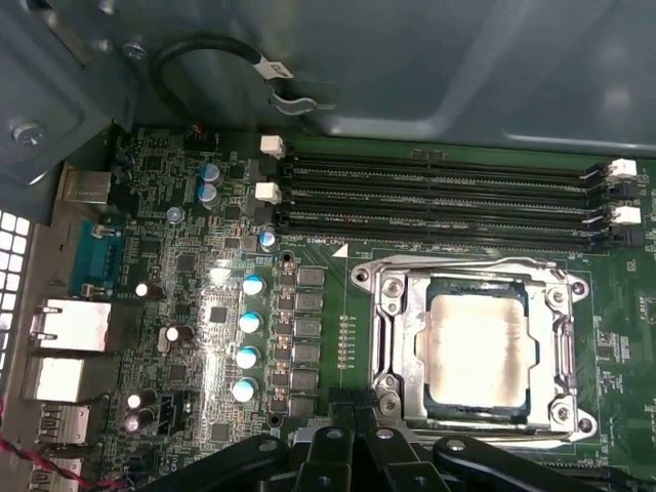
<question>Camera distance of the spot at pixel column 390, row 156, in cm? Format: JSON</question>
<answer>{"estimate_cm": 18.5}</answer>
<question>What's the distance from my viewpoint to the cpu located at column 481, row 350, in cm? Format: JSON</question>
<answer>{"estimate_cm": 16.3}</answer>
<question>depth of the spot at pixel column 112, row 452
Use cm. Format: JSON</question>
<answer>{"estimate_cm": 15.6}</answer>
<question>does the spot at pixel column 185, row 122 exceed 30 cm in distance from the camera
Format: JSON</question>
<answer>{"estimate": false}</answer>
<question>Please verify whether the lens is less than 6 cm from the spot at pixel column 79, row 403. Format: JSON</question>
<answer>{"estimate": false}</answer>
